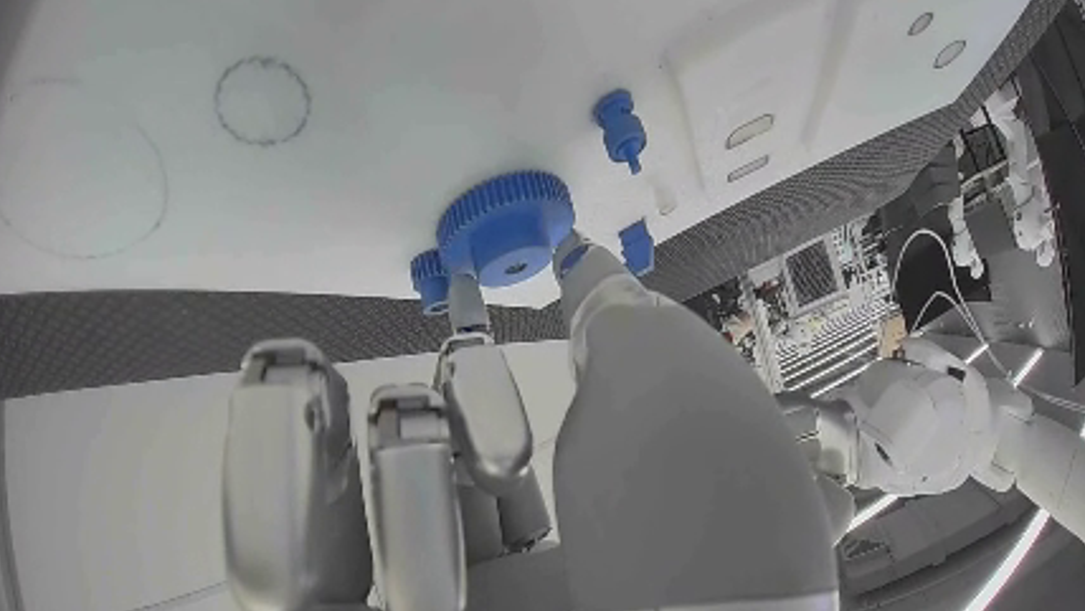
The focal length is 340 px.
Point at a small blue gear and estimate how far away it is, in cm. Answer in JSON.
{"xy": [503, 231], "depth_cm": 13.5}
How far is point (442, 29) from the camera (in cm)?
6.5
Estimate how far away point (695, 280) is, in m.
0.507
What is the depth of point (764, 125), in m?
0.139
